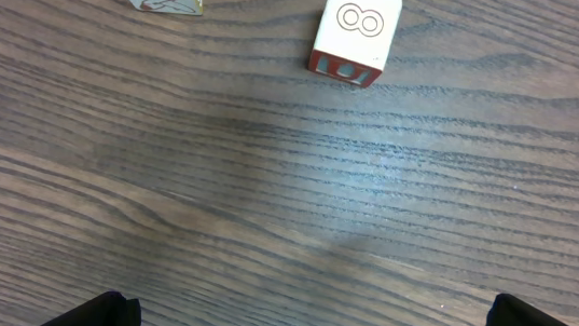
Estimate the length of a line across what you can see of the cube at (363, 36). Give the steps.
True span ~ 2.9 cm
Edge pixels: (320, 23), (390, 44)
Apparent span = sqrt((390 - 320)**2 + (44 - 23)**2) = 73 px
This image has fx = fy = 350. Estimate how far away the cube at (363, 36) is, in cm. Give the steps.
Distance from the camera = focal length * true span / apparent span = 350 * 2.9 / 73 = 13.9 cm
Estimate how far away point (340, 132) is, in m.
0.171
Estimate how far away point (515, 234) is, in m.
0.178
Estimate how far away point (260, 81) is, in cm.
16.9
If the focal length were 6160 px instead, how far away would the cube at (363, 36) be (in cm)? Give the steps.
Distance from the camera = focal length * true span / apparent span = 6160 * 2.9 / 73 = 244.7 cm
